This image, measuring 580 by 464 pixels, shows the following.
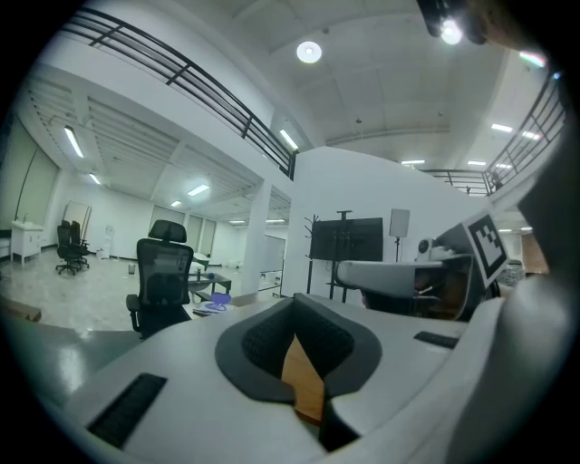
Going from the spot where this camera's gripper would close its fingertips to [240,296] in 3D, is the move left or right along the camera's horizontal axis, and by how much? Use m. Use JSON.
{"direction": "left", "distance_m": 0.364}

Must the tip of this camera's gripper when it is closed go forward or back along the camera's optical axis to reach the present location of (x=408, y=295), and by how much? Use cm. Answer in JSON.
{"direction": "back", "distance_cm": 1.9}

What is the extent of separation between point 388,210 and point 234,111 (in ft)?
10.849

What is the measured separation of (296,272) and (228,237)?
4.952 metres

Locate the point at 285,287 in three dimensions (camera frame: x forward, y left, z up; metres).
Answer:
(2.751, 0.134, -1.220)

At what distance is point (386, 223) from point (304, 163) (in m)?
2.372

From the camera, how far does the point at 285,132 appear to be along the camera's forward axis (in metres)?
4.711

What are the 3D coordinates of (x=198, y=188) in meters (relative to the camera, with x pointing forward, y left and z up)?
(2.716, 2.143, 0.965)

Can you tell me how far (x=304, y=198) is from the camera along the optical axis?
303.6cm

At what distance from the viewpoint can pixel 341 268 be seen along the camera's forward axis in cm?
13.5

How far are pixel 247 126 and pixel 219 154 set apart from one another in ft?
3.268

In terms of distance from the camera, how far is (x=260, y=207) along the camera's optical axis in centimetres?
236.5

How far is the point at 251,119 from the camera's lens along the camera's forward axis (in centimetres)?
221.9

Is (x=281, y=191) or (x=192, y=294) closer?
(x=192, y=294)

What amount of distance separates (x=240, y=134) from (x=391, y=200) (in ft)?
9.925

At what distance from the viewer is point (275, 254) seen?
11.459 ft

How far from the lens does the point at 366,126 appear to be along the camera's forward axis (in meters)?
4.416

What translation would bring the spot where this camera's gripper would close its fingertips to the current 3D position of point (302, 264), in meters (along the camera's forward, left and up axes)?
(2.582, -0.191, -0.635)

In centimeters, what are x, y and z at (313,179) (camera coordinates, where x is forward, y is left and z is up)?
(302.7, -47.9, 115.7)

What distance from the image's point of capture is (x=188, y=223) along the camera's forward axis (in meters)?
5.208

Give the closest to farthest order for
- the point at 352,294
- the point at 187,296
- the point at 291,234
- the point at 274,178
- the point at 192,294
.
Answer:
the point at 187,296
the point at 192,294
the point at 352,294
the point at 274,178
the point at 291,234

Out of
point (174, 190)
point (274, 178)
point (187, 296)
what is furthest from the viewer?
point (174, 190)

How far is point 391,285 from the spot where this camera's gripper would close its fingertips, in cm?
8.0

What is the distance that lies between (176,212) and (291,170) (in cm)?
516.0

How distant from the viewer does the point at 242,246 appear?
6.792m

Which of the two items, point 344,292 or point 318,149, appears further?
point 318,149

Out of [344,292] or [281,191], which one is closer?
[344,292]
